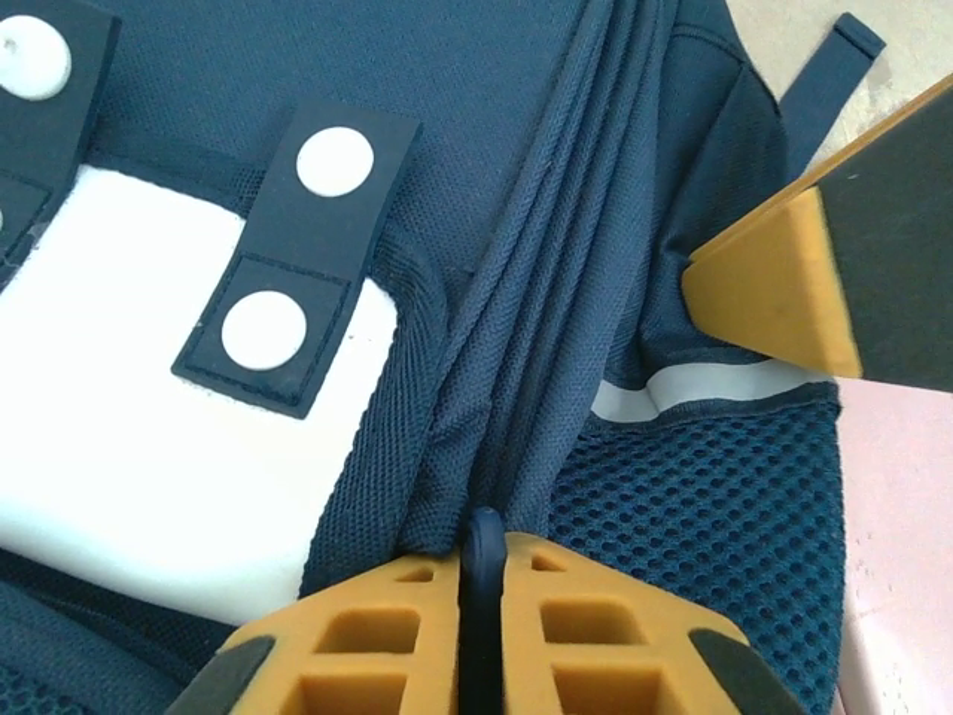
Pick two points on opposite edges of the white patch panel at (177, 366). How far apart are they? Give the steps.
Physical span ≈ 6.2 cm
Edge pixels: (96, 582), (236, 214)
Apparent span = √((236 − 96)² + (582 − 214)²) = 394 px
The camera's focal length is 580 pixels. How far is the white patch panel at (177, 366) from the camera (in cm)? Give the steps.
Depth = focal length × physical span ÷ apparent span = 580 × 6.2 ÷ 394 = 9.1 cm
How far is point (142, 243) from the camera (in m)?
0.10
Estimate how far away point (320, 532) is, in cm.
8.5
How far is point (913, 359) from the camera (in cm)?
9.4
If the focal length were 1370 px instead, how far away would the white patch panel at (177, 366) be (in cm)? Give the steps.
Depth = focal length × physical span ÷ apparent span = 1370 × 6.2 ÷ 394 = 21.6 cm
